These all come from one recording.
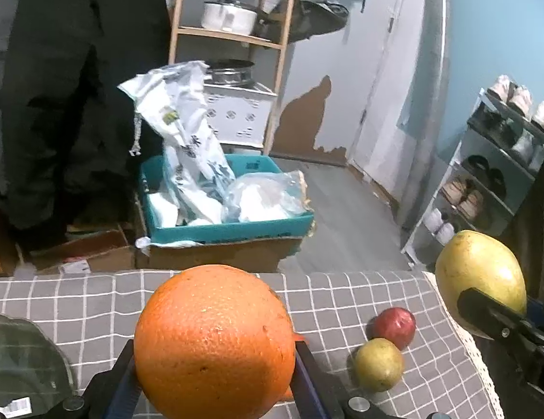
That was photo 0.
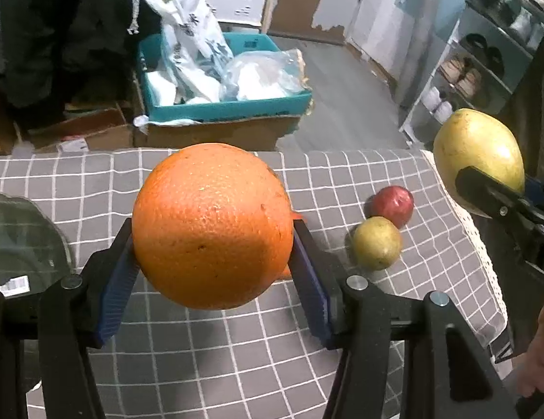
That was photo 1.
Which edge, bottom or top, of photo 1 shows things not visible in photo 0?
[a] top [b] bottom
b

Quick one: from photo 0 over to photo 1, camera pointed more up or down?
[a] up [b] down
b

